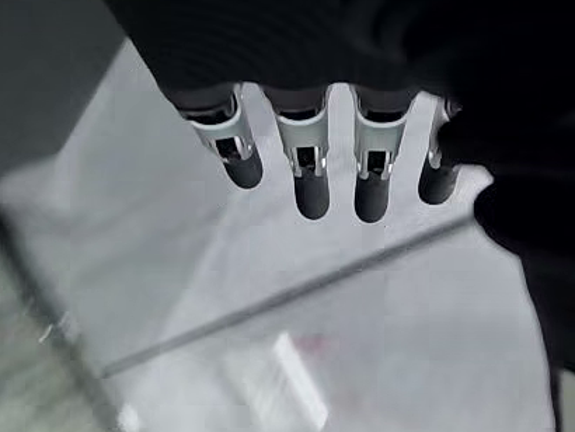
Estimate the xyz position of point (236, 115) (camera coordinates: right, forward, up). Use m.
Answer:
(-0.013, 0.121, 0.025)

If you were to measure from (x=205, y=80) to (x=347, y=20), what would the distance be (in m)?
0.035

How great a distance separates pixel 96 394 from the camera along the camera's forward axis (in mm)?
621

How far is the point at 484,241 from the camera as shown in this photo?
0.830ft

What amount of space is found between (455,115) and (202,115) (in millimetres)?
71

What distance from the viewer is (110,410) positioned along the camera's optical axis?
0.624 meters

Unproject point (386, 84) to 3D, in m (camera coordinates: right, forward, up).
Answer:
(0.018, 0.082, 0.024)

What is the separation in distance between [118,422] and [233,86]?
2.133 feet

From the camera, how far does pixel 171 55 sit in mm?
87

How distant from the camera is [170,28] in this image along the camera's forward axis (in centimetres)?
8.0

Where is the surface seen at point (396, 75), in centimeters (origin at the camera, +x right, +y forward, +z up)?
(1.9, 7.8, 2.4)

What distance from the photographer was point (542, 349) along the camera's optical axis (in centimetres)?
24.6

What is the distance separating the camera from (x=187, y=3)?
0.243 ft

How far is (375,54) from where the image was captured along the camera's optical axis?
71 mm

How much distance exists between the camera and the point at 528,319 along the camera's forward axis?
0.246 meters
